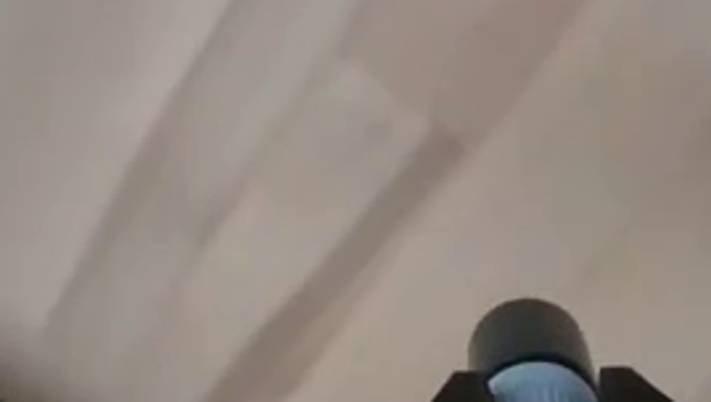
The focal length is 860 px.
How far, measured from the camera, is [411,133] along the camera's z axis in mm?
244

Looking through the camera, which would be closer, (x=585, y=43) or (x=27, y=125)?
(x=585, y=43)

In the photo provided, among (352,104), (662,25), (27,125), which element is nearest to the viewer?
(662,25)

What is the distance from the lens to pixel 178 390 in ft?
0.910

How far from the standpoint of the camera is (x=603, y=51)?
22.8 centimetres

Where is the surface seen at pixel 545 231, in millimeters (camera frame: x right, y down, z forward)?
(55, 9, 241)

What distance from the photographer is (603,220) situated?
0.237m

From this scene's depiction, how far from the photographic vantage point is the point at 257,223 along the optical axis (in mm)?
259

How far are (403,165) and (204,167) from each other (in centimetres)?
5.9

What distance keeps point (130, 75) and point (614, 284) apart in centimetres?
15.2

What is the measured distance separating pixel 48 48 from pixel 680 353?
0.204 m

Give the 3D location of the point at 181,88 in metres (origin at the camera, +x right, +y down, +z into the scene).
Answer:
(-0.049, -0.032, 0.255)

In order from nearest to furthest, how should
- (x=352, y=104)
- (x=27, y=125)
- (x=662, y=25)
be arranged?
(x=662, y=25)
(x=352, y=104)
(x=27, y=125)

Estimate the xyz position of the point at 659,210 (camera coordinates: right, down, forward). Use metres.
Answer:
(0.085, 0.002, 0.233)

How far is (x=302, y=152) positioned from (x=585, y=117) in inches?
3.18

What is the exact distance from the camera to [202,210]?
26.2 cm

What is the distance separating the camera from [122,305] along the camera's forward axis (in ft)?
0.902

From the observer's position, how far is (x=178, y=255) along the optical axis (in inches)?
10.52

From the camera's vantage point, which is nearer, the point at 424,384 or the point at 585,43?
the point at 585,43

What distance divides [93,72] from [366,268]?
97mm

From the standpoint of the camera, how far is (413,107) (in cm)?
24.2

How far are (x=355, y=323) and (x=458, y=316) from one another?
3.2 cm

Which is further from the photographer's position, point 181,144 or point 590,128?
point 181,144
